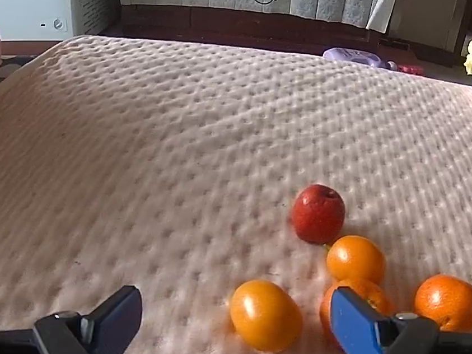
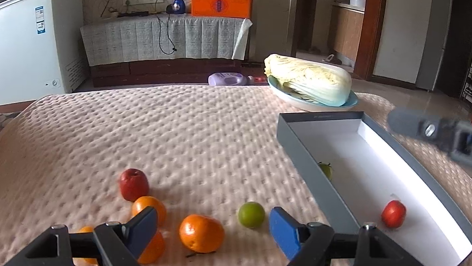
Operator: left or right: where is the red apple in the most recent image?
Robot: Left.
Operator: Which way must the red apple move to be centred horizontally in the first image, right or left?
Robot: Left.
